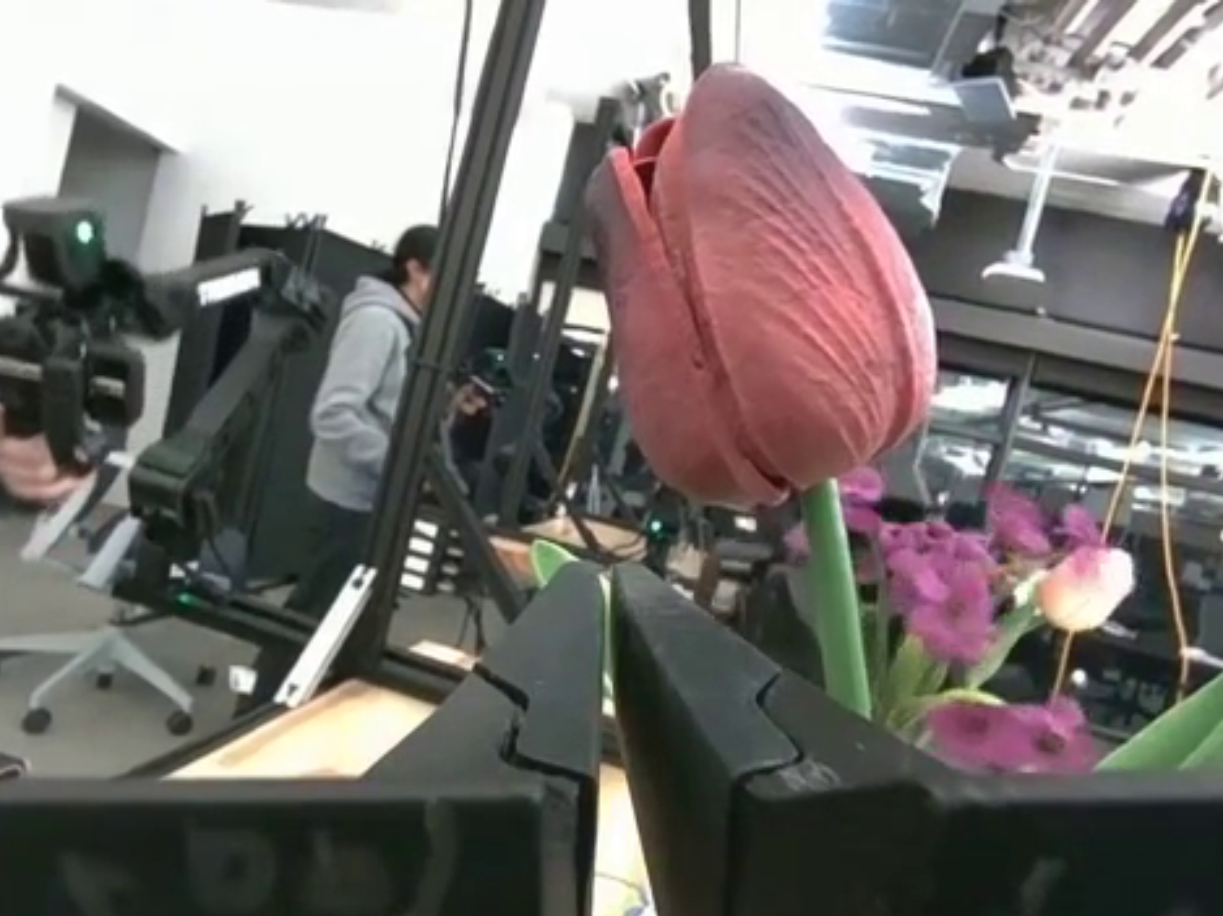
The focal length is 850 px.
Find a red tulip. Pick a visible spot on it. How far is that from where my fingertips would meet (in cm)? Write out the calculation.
Where the fingertips would meet: at (625, 607), depth ≈ 10.9 cm
Red tulip: at (765, 296), depth ≈ 8.5 cm
Ahead = object depth - fingertip depth = 8.5 - 10.9 = -2.4 cm
Right of the fingertips ≈ 1.2 cm
Down from the fingertips ≈ -3.5 cm
Distance = sqrt(ahead^2 + right^2 + down^2) = sqrt((-2.4)^2 + 1.2^2 + (-3.5)^2) = 4.4 cm
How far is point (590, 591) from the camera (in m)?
0.095
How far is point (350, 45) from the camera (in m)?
4.017
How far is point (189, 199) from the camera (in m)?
4.113
